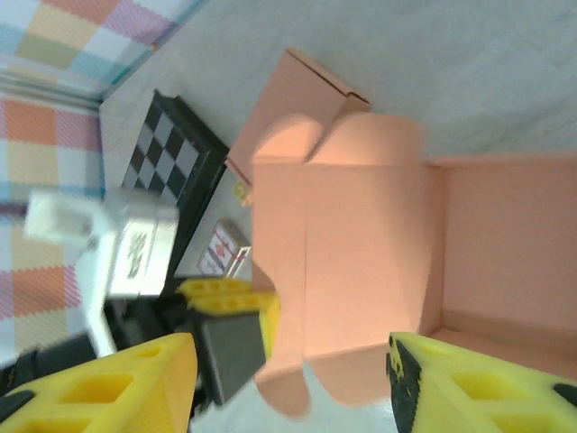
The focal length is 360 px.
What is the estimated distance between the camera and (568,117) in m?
0.255

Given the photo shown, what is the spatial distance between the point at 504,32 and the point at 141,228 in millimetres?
312

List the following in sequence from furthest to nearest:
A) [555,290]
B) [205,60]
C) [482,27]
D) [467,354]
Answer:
[205,60] > [482,27] > [555,290] > [467,354]

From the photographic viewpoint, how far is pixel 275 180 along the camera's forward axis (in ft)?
0.727

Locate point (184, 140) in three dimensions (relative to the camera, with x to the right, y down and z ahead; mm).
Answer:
(-142, -110, 501)

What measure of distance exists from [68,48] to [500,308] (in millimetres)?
786

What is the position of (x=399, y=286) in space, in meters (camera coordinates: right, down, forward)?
(0.089, 0.053, 0.272)

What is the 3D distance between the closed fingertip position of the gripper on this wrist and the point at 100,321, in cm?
9.8

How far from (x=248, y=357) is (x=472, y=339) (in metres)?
0.203

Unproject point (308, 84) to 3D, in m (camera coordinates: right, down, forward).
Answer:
(0.025, -0.134, 0.356)

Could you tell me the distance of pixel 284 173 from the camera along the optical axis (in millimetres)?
224

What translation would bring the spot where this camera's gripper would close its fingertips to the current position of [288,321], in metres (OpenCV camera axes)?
(0.002, 0.034, 0.143)

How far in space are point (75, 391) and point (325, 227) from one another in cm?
18.8

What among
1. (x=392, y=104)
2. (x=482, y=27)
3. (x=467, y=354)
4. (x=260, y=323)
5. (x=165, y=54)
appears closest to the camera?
(x=467, y=354)

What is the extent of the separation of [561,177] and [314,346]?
21.9 cm

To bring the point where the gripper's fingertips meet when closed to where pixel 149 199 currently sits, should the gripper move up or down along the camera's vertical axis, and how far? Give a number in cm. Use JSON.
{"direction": "up", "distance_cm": 4.3}

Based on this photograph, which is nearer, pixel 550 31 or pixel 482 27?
pixel 550 31

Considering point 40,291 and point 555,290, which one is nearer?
point 555,290

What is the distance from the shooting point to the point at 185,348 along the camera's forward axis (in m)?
0.085

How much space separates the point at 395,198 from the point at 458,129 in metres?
0.100

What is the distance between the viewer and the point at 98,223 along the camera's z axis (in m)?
0.146

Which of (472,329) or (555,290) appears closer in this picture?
(555,290)

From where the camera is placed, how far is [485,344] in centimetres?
28.7

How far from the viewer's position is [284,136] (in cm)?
21.1

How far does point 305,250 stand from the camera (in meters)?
0.235

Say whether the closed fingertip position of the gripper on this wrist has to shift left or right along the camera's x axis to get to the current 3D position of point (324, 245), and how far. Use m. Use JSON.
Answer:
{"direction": "right", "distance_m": 0.026}

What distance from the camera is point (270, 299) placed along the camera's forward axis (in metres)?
0.217
